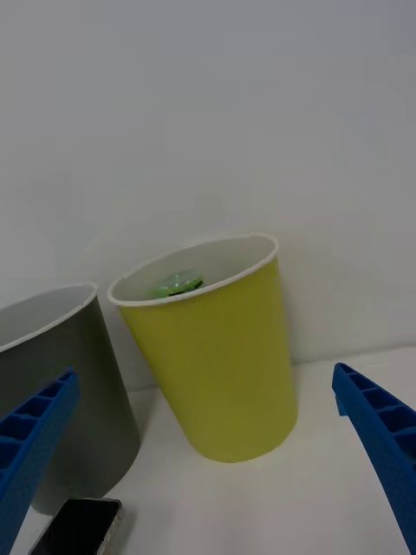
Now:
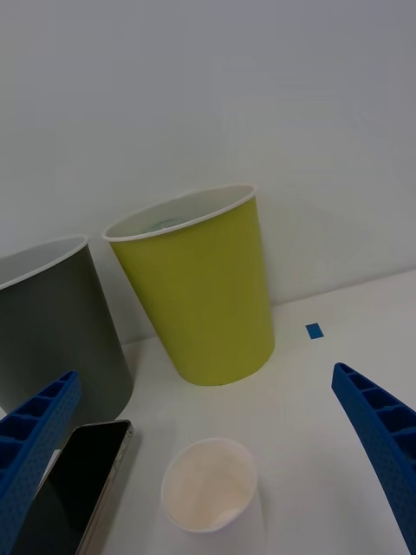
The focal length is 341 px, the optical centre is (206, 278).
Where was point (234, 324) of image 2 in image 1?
[246, 398]
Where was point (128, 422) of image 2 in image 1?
[119, 503]
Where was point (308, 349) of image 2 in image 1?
[335, 429]
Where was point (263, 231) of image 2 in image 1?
[291, 284]
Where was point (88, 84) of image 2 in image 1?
[109, 129]
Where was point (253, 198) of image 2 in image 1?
[274, 259]
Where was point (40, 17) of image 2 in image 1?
[66, 67]
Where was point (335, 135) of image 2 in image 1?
[376, 182]
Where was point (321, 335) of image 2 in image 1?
hidden
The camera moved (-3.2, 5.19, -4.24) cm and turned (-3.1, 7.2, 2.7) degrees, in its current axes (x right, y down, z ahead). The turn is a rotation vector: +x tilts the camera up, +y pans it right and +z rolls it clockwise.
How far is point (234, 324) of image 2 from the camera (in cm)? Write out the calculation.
Same point in image 1: (246, 398)
Lens distortion: small
Without the rotation = (246, 398) rotated by (3.1, -7.2, -2.7) degrees = (208, 376)
Disparity in y = 376 - 324 = 52 px
Pixels from centre = 376 - 278 = 98 px
Depth = (focal length * move down - pixels from centre * move ahead) / disparity = (341 * 5.19 - 98 * (-4.24)) / 52 = (1769.79 - (-415.52)) / 52 = 2185.31 / 52 = 42.0 cm
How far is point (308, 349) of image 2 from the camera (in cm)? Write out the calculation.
Same point in image 1: (335, 429)
Lens distortion: small
Without the rotation = (335, 429) rotated by (3.1, -7.2, -2.7) degrees = (292, 397)
Disparity in y = 397 - 349 = 48 px
Pixels from centre = 397 - 278 = 119 px
Depth = (focal length * move down - pixels from centre * move ahead) / disparity = (341 * 5.19 - 119 * (-4.24)) / 48 = (1769.79 - (-504.56)) / 48 = 2274.35 / 48 = 47.4 cm
